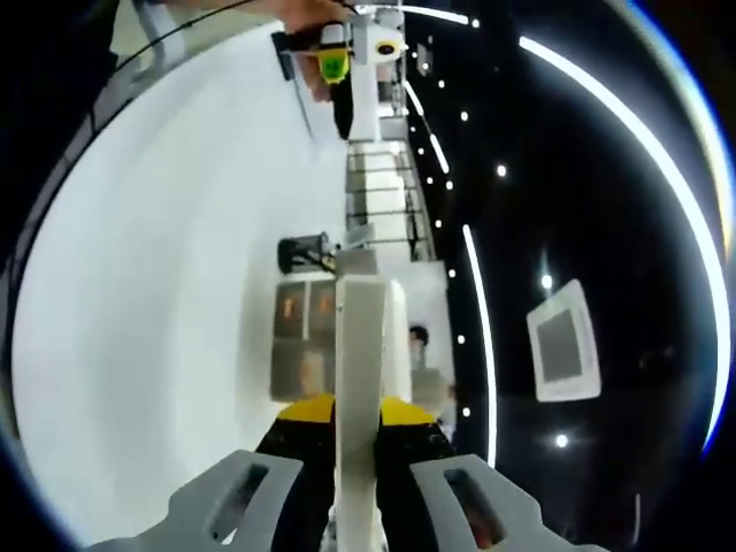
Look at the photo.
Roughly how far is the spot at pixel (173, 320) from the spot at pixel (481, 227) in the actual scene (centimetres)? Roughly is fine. ~405 cm
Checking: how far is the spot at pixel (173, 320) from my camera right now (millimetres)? ~188 mm
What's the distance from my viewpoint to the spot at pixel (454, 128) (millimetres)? ~3714 mm
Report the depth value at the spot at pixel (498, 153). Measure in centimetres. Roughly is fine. ~263 cm
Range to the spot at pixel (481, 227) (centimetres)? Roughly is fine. ~351 cm
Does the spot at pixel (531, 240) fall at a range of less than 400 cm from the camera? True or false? true
